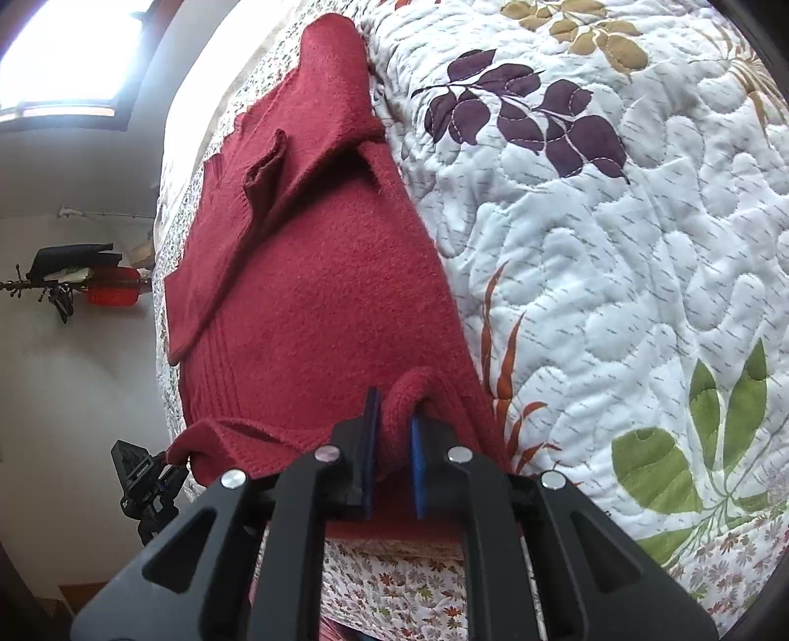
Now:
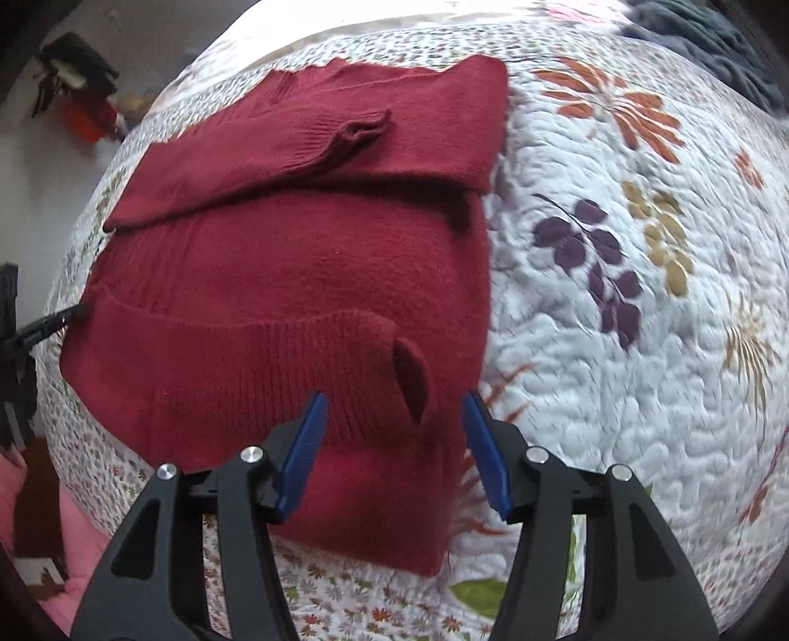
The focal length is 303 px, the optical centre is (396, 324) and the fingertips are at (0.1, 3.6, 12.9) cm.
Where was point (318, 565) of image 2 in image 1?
[435, 559]
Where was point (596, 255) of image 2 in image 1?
[501, 98]
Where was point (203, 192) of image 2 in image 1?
[209, 294]
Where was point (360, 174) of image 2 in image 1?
[282, 202]
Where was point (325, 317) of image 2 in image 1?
[318, 336]
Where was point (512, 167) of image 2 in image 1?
[391, 87]
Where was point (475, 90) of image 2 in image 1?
[319, 57]
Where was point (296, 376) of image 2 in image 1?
[319, 399]
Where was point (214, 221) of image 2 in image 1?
[228, 308]
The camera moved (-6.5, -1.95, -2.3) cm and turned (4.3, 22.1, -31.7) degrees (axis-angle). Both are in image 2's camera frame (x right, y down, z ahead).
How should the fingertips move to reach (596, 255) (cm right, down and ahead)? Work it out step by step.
Same point in image 1: (501, 98)
Lens distortion: large, but it mostly cancels out here
Without the rotation = (501, 98) rotated by (-4.3, -22.1, 31.7) degrees = (465, 198)
Parallax in x = 465 - 596 = -131 px
Pixels from centre = 465 - 396 = 69 px
Depth = (focal length * move right - pixels from centre * move ahead) / parallax = (303 * (-6.5) - 69 * (-2.3)) / (-131) = (-1969.5 - (-158.7)) / (-131) = -1810.8 / (-131) = 13.8 cm
Right of the camera: about 11.1 cm
Down from the camera: about -3.8 cm
Offset = (right, down, depth) - fingertips = (11.1, -3.8, 13.8) - (0.1, 3.6, 12.9) = (11.0, -7.4, 0.9) cm
Between the fingers? no
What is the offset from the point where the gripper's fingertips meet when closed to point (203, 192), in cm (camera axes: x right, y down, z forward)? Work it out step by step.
Same point in image 1: (209, 294)
Lens distortion: too large to triangulate
Depth: about 21.9 cm
Right of the camera: about -17.8 cm
Down from the camera: about -12.2 cm
Offset = (right, down, depth) - fingertips = (-17.8, -12.2, 21.9) - (0.1, 3.6, 12.9) = (-17.9, -15.8, 9.0) cm
Between the fingers? no
